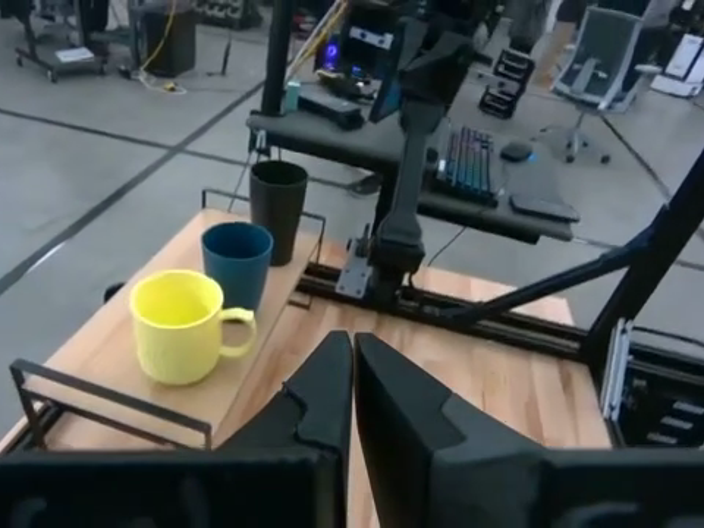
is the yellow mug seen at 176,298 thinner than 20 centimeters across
Yes
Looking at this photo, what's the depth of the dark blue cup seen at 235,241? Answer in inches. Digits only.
22.0
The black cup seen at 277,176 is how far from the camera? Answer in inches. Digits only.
25.5
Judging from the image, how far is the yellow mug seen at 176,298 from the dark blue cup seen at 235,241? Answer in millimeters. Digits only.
105
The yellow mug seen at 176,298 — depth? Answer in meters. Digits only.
0.491
